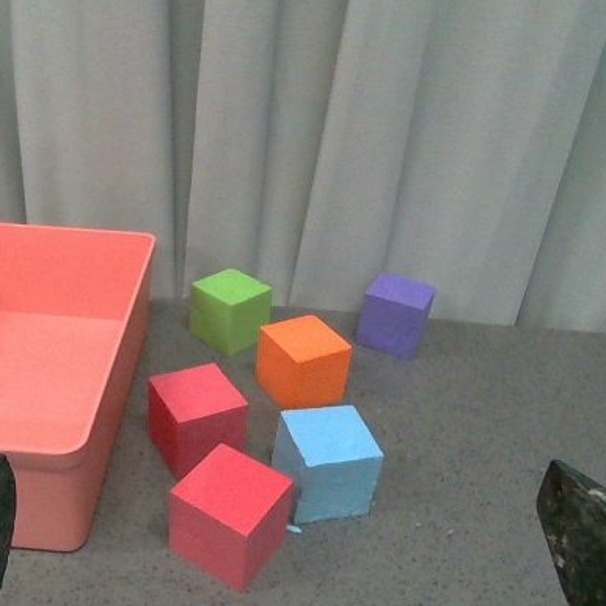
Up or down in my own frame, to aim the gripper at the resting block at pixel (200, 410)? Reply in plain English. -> Move the gripper down.
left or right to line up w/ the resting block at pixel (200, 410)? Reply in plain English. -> left
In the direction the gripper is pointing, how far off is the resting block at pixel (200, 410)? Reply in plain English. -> About 31.4cm, forward only.
